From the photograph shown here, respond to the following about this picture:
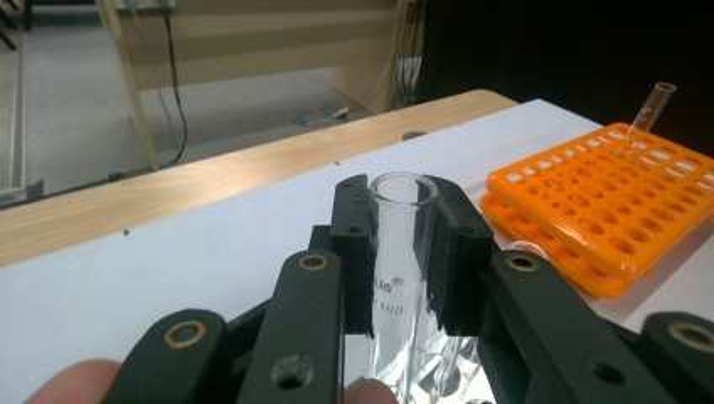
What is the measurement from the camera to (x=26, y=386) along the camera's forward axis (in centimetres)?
19.0

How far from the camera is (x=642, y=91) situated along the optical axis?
956mm

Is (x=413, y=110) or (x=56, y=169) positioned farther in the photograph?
(x=56, y=169)

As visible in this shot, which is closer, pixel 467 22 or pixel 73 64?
pixel 467 22

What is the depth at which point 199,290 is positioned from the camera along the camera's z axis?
0.808ft

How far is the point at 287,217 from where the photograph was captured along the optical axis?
31.2cm

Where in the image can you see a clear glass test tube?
[398, 278]

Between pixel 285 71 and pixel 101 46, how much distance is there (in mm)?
1967

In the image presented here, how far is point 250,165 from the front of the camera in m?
0.403

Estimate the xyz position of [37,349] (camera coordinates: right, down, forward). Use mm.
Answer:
(-180, 83, 205)

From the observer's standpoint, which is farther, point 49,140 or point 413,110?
point 49,140

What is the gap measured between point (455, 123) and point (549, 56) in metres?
0.842

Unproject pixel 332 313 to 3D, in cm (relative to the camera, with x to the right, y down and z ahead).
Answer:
(-0.4, 1.8, 6.0)

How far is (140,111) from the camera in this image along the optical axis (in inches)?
52.90

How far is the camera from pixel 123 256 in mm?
263

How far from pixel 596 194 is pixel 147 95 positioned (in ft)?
4.933

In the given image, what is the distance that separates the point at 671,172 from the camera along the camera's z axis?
33.8cm

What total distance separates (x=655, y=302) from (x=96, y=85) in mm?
2641
